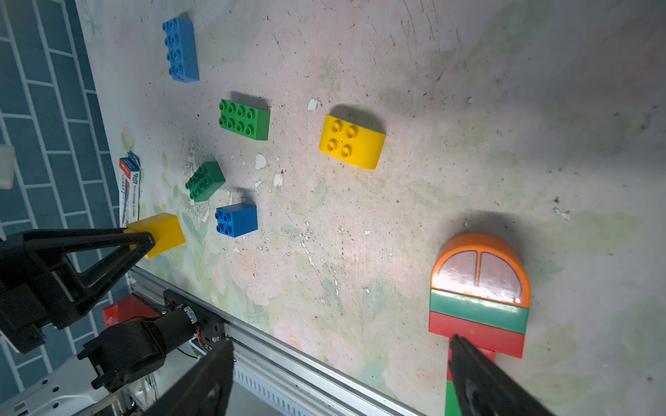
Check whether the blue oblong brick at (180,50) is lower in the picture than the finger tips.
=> no
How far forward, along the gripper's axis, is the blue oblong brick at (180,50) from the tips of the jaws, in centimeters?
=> 30.2
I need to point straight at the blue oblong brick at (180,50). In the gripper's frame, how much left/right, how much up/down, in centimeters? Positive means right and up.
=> [-20.7, 13.1]
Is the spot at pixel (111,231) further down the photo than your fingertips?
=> no
